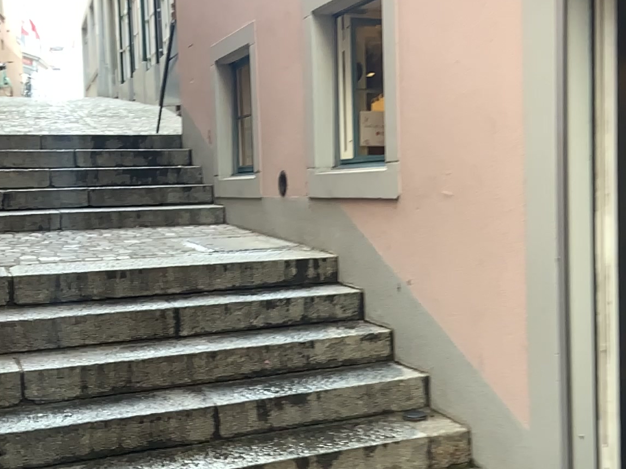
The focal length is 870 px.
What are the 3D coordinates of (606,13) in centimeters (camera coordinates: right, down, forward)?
(107, -81, 315)

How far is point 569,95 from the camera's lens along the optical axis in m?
3.08

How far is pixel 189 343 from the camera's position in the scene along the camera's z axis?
412cm

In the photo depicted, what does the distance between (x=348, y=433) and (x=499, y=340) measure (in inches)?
28.9

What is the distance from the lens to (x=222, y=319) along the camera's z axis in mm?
4459

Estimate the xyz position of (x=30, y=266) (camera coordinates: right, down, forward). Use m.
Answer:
(-1.44, 0.16, 4.46)

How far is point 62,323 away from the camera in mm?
4142

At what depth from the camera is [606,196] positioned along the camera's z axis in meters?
3.17

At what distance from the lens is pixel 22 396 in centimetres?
366

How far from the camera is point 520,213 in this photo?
3.27 m

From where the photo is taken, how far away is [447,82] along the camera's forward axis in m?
3.78

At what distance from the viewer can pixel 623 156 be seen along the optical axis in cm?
321

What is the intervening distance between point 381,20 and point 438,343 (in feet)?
5.50

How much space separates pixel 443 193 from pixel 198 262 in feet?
5.10

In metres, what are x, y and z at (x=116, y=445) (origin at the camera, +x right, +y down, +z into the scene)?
(-0.78, 0.84, 3.44)
